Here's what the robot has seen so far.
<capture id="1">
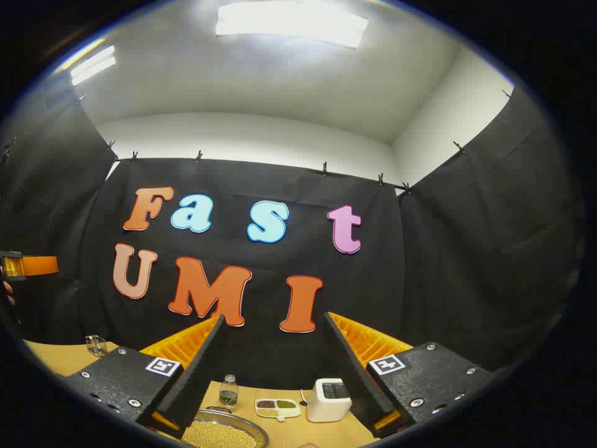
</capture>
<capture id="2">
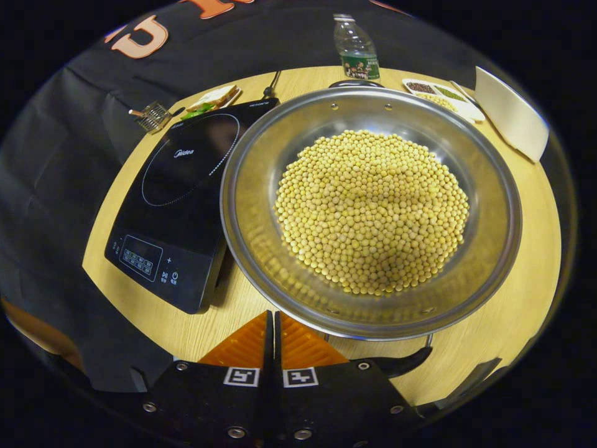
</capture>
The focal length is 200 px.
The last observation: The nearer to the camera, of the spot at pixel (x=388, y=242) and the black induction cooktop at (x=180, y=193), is the spot at pixel (x=388, y=242).
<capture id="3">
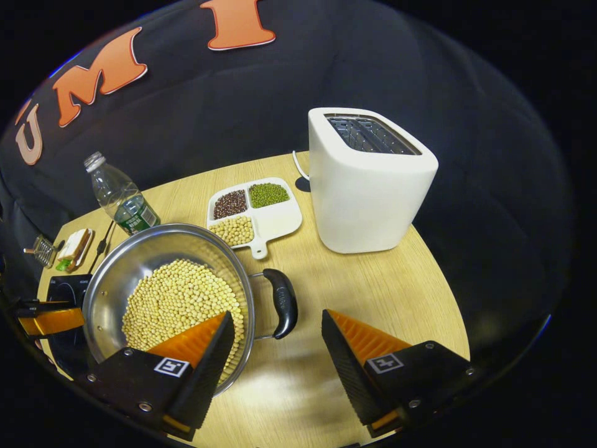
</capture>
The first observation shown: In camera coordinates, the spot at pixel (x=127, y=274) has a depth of 68 cm.
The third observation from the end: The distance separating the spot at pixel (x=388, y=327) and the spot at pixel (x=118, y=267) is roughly 134 cm.
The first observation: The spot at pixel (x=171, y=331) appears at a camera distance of 65 cm.
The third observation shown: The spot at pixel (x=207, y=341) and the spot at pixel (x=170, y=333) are 17 cm apart.
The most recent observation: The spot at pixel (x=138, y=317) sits 19 cm from the camera.
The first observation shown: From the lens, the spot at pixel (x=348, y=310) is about 79 cm away.
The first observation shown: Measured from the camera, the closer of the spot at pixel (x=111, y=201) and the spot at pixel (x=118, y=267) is the spot at pixel (x=118, y=267).
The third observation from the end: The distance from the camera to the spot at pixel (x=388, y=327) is 78 cm.
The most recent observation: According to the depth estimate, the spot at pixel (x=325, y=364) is 18 cm from the camera.
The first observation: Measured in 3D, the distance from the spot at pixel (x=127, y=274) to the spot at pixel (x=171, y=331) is 38 cm.
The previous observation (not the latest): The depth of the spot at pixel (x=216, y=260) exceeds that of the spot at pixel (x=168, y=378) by 14 cm.
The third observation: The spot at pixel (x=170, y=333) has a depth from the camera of 18 cm.
